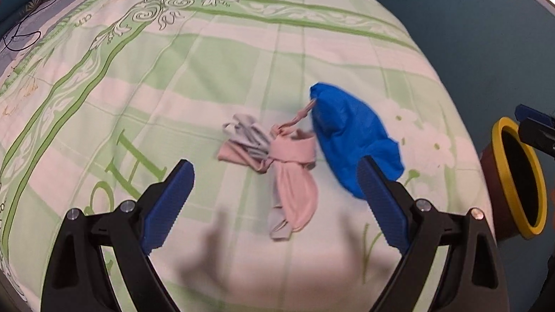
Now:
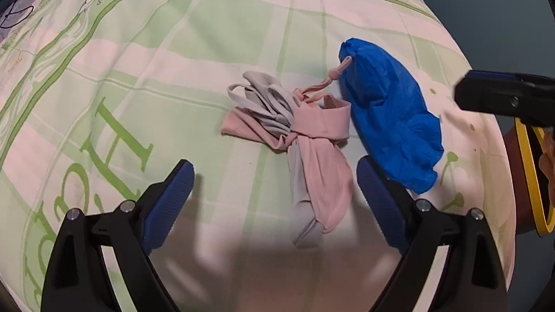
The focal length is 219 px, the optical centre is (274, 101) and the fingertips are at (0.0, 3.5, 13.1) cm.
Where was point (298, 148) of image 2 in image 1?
[273, 169]
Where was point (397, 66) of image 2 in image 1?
[354, 104]
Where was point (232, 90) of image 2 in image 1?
[225, 127]
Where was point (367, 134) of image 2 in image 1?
[330, 158]
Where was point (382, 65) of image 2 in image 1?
[339, 105]
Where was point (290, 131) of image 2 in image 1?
[268, 157]
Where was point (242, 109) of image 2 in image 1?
[233, 141]
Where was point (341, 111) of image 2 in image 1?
[307, 142]
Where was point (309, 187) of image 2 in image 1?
[281, 198]
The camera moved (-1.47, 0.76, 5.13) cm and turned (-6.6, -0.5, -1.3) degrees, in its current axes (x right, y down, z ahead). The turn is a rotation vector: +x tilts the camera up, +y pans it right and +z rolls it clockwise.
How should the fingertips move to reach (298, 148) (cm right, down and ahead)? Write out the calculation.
In image 1: (273, 169)
Lens distortion: small
With the camera's turn undone = (273, 169) rotated by (6.6, 0.5, 1.3) degrees = (274, 142)
Parallax in x = 274 - 298 = -24 px
Pixels from centre = 274 - 274 = 0 px
Depth = (focal length * move right - pixels from centre * move ahead) / parallax = (219 * (-1.47) - 0 * 5.13) / (-24) = (-321.93 - 0) / (-24) = -321.93 / (-24) = 13.4 cm
Right of the camera = (x - centre x) * depth / focal length = (298 - 274) * 13.4 / 219 = 1.5 cm
Down from the camera = (y - centre y) * depth / focal length = (148 - 101) * 13.4 / 219 = 2.9 cm
Offset = (right, down, depth) - fingertips = (1.5, 2.9, 13.4) - (0.0, 3.5, 13.1) = (1.5, -0.6, 0.3) cm
Would closing now pinch that exact spot? yes
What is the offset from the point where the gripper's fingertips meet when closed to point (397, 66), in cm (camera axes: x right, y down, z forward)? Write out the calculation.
In image 1: (354, 104)
Lens distortion: too large to triangulate
Depth ≈ 14.6 cm
Right of the camera ≈ 9.3 cm
Down from the camera ≈ -2.6 cm
Offset = (right, down, depth) - fingertips = (9.3, -2.6, 14.6) - (0.0, 3.5, 13.1) = (9.3, -6.1, 1.5) cm
Would closing now pinch that exact spot? no
